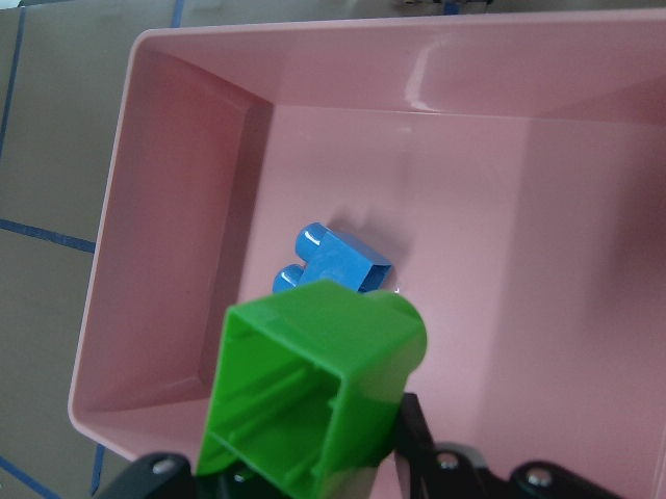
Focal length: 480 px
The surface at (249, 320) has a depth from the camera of 115 millimetres.
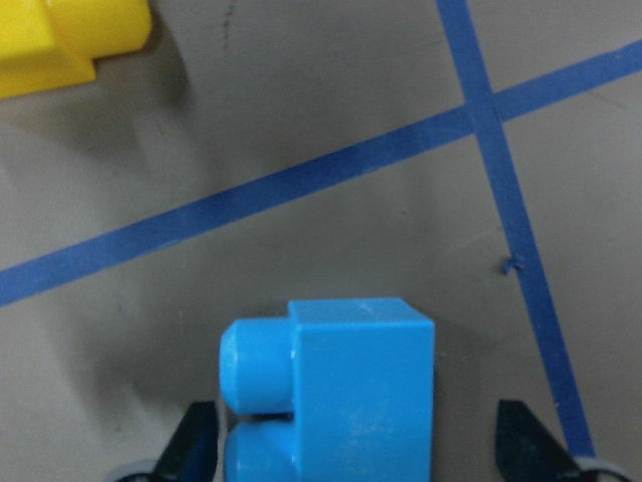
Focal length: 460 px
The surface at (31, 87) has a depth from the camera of 125 millimetres.
